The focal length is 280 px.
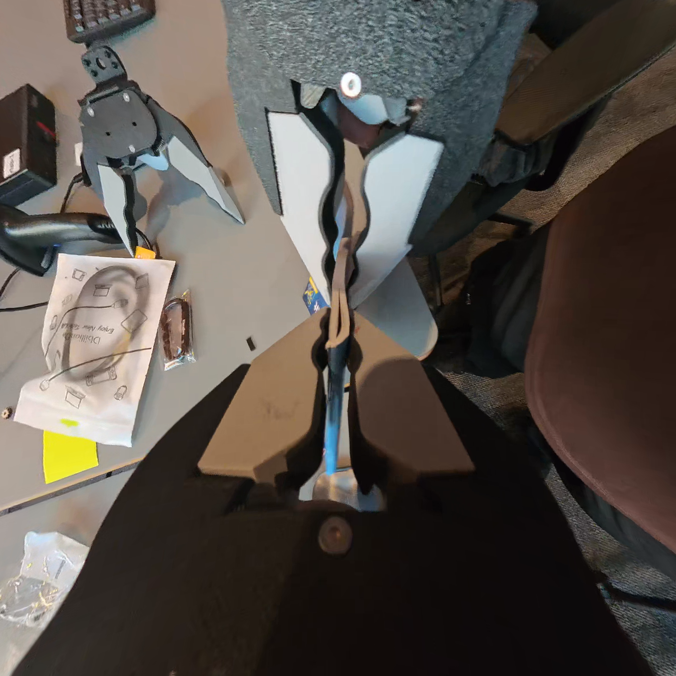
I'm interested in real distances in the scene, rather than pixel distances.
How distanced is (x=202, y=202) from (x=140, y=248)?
97 millimetres

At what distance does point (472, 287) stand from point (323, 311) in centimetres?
74.6

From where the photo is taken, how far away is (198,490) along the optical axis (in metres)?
0.060

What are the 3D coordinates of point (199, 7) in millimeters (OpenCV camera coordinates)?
(-220, -525, 451)

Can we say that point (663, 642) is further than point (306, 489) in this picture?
Yes

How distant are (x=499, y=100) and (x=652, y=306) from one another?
16.7 cm

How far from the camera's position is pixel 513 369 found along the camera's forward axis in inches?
27.55

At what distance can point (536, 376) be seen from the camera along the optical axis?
10.03 inches

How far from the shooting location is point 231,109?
1.283ft

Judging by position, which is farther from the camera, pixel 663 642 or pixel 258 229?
pixel 663 642

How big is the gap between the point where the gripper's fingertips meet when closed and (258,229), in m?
0.242

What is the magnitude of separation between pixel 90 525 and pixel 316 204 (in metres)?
0.546

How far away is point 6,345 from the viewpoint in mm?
400

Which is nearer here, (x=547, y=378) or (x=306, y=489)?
(x=547, y=378)

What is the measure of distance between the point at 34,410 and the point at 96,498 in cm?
16.3

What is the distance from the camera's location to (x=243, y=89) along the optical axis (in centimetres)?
10.1

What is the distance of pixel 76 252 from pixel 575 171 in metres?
1.434

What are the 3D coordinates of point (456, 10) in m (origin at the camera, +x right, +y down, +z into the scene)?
(0.030, -0.082, 0.071)

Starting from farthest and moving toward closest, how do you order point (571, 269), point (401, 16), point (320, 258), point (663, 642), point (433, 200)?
point (663, 642) > point (571, 269) > point (320, 258) > point (433, 200) > point (401, 16)

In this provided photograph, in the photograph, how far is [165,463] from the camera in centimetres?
6.5

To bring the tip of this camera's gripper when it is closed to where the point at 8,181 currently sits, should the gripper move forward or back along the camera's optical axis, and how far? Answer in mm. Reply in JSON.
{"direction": "forward", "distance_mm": 267}

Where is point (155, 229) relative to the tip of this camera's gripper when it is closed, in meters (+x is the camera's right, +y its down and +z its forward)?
(-0.243, -0.130, 0.226)

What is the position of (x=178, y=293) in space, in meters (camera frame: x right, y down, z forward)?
(-0.196, -0.055, 0.349)

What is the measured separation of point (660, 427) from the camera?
161mm

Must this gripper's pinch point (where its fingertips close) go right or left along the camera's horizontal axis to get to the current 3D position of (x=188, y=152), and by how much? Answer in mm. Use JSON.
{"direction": "left", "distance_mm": 158}

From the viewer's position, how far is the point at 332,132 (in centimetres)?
11.1

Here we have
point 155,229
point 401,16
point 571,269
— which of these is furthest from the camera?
point 155,229
